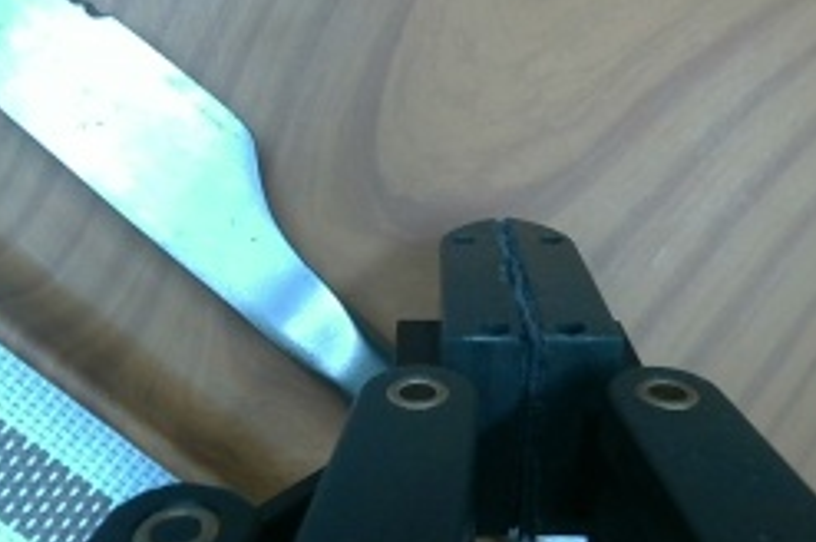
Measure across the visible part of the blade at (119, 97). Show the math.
Real size ≈ 2.1 cm
Edges: (65, 162), (156, 53)
Size in the image = √((156 − 65)² + (162 − 53)²) = 142 px
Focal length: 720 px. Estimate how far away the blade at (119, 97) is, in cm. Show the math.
Depth = focal length × real size ÷ size in the image = 720 × 2.1 ÷ 142 = 10.6 cm
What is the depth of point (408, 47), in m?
0.112
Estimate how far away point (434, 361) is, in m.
0.085
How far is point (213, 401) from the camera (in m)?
0.105
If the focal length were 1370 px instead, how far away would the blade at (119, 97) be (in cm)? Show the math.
Depth = focal length × real size ÷ size in the image = 1370 × 2.1 ÷ 142 = 20.3 cm
